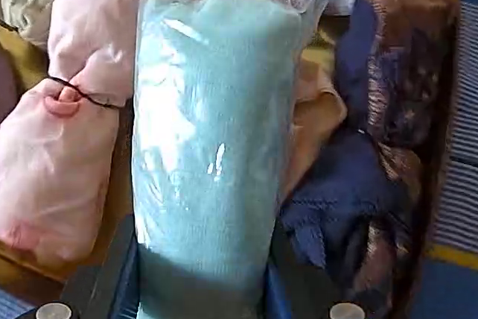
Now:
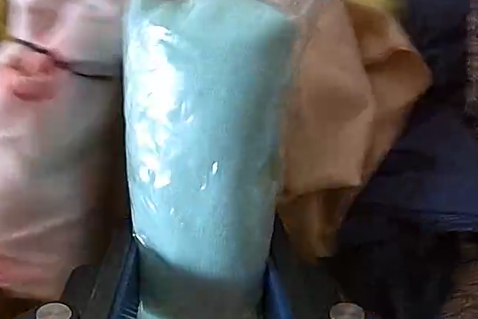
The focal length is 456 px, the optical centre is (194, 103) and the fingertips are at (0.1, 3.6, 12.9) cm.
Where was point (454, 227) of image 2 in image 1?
[354, 208]
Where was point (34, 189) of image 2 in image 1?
[62, 179]
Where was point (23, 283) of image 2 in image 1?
[50, 248]
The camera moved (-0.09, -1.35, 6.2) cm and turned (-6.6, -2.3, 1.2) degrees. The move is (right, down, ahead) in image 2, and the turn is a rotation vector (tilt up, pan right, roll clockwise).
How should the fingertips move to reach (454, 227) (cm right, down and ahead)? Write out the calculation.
Match in image 1: (354, 208)
Lens distortion: too large to triangulate
Depth ≈ 11.0 cm
Right of the camera ≈ 7.3 cm
Down from the camera ≈ 3.5 cm
Offset = (right, down, depth) - fingertips = (7.3, 3.5, 11.0) - (0.1, 3.6, 12.9) = (7.2, -0.1, -1.9) cm
Between the fingers? no
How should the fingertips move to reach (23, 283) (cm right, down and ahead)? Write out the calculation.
Match in image 1: (50, 248)
Lens distortion: too large to triangulate
Depth ≈ 11.5 cm
Right of the camera ≈ -4.8 cm
Down from the camera ≈ 5.1 cm
Offset = (right, down, depth) - fingertips = (-4.8, 5.1, 11.5) - (0.1, 3.6, 12.9) = (-4.9, 1.5, -1.4) cm
Between the fingers? maybe
